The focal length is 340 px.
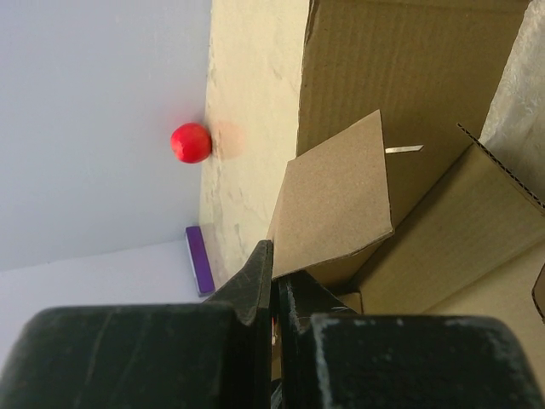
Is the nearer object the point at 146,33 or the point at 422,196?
the point at 422,196

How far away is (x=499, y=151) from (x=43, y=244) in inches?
35.85

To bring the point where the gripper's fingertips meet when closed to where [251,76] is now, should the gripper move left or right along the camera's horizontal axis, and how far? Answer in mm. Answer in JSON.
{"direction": "left", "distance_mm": 33}

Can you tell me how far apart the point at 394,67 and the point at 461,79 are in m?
0.033

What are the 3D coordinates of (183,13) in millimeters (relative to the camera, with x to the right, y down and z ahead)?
(-147, -302, 509)

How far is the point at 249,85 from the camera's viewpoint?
42.1 centimetres

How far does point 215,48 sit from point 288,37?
259 millimetres

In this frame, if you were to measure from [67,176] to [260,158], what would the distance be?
0.460 metres

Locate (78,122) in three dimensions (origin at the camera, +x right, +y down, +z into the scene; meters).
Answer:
(-0.351, -0.153, 0.580)

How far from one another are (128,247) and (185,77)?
1.725 feet

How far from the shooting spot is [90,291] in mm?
832

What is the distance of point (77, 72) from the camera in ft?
1.690

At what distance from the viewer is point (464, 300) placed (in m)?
0.180

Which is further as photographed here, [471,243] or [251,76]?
[251,76]

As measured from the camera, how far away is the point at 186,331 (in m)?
0.032

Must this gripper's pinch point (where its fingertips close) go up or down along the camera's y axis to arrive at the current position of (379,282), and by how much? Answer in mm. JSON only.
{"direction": "down", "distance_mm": 33}

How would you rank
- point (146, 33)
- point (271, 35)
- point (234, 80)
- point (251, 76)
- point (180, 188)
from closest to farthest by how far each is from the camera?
1. point (271, 35)
2. point (251, 76)
3. point (234, 80)
4. point (146, 33)
5. point (180, 188)

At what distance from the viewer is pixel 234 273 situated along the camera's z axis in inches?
25.68

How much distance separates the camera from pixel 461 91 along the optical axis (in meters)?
0.140

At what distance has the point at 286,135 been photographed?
1.142 feet

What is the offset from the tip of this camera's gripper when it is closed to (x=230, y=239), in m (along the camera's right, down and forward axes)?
(-0.092, 0.038, 0.488)

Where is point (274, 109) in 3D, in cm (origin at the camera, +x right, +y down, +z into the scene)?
(-0.5, -10.9, 36.5)

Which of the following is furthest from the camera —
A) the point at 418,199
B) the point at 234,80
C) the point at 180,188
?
the point at 180,188

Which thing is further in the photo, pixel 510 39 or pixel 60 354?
pixel 510 39

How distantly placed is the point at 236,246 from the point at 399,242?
1.404 ft

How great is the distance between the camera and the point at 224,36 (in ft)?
1.570

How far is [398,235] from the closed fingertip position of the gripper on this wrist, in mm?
97
